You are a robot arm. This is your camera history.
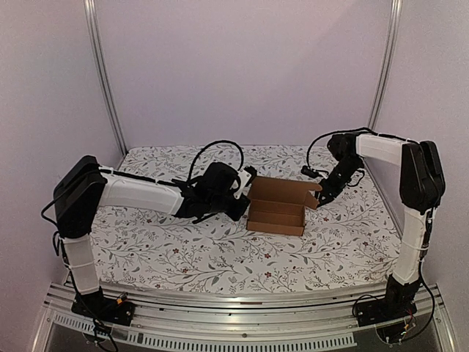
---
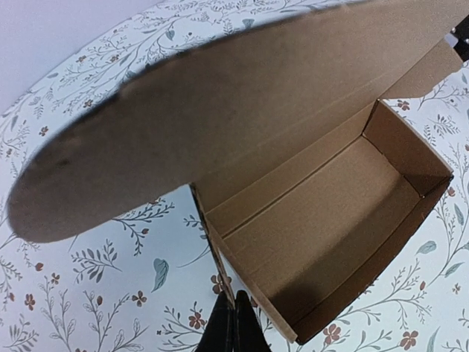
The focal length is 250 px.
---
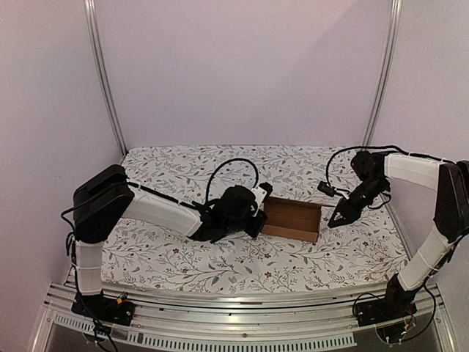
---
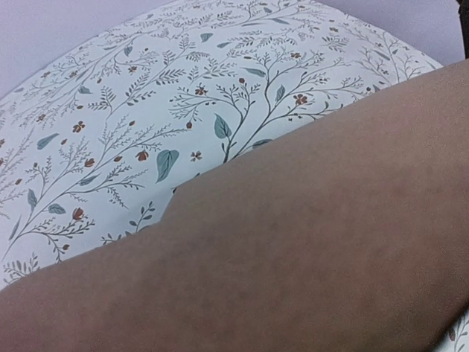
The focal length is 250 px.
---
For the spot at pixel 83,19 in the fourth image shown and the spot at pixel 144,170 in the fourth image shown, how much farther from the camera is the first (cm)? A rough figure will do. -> 13 centimetres
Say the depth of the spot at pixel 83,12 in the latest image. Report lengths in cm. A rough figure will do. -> 33 centimetres
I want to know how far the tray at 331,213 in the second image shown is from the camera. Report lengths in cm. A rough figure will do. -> 20 centimetres
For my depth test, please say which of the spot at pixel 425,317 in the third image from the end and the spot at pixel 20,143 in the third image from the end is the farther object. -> The spot at pixel 20,143 in the third image from the end
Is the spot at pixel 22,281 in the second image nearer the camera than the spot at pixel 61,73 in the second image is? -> Yes
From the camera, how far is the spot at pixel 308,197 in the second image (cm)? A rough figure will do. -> 21 centimetres
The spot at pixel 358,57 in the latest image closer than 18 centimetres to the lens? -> No
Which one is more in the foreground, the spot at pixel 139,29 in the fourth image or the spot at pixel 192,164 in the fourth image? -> The spot at pixel 192,164 in the fourth image
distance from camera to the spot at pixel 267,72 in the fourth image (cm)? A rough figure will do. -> 28 centimetres
